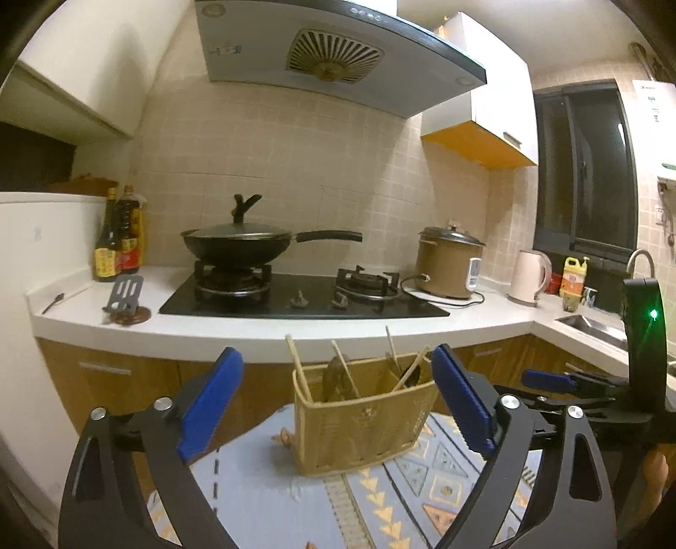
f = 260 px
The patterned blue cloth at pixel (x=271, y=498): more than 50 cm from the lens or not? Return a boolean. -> False
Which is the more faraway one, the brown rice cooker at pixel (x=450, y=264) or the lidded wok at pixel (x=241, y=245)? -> Farther: the brown rice cooker
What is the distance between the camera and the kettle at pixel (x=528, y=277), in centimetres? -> 91.4 cm from the camera.
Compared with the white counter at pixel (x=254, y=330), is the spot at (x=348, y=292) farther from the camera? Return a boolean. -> True
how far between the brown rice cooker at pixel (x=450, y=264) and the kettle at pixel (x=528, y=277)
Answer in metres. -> It comes to 0.438 m.
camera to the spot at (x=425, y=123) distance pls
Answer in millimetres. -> Around 1018 mm.
